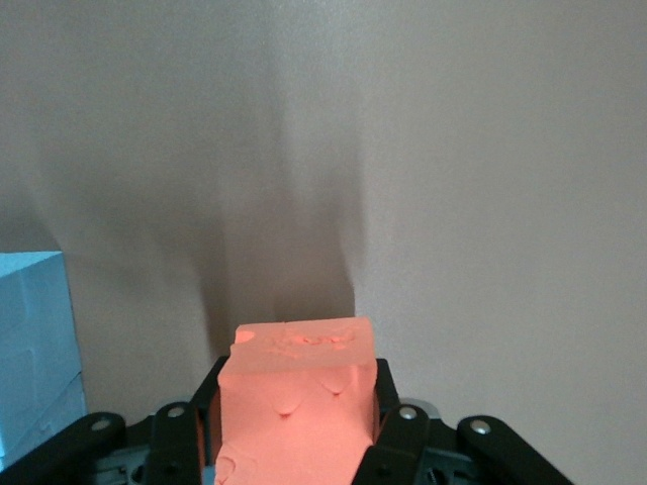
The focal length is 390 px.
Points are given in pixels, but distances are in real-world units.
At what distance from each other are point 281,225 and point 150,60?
9.2cm

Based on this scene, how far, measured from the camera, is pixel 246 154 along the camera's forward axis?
0.182m

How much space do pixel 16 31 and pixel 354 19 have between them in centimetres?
14.2

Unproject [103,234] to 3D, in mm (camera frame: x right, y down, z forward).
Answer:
(-104, -6, 181)

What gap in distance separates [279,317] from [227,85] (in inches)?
4.47

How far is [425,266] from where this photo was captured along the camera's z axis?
0.206 m

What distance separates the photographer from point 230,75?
0.175 m

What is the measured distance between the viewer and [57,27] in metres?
0.162

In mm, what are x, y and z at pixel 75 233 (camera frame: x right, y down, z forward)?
(-116, -6, 179)

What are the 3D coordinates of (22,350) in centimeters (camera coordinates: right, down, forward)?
(-11.9, 4.0, 15.2)

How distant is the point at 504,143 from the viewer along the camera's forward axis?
0.198m

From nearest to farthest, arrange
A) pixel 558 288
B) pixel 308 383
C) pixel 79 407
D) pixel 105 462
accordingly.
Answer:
1. pixel 105 462
2. pixel 308 383
3. pixel 79 407
4. pixel 558 288

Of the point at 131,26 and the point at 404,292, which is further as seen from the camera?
the point at 404,292

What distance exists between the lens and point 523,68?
19.2cm

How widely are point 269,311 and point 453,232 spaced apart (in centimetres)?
10.3

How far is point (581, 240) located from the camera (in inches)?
8.49

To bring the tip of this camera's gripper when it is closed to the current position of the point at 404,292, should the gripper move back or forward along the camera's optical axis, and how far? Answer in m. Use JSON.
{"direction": "forward", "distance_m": 0.043}

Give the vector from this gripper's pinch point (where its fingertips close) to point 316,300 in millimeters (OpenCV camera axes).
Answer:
(5, -35, 37)

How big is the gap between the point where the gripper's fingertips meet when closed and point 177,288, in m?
0.080

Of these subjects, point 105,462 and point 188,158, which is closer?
point 105,462

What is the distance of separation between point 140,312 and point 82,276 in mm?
31

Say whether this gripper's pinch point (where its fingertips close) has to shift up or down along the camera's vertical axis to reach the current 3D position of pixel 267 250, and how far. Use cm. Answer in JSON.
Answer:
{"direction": "up", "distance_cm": 6.1}

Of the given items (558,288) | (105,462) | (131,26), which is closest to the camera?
(105,462)

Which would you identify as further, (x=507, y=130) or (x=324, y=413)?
(x=507, y=130)

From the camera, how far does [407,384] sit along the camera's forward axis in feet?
0.716

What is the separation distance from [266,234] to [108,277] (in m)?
0.077

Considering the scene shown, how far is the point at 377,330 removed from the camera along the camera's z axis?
209mm
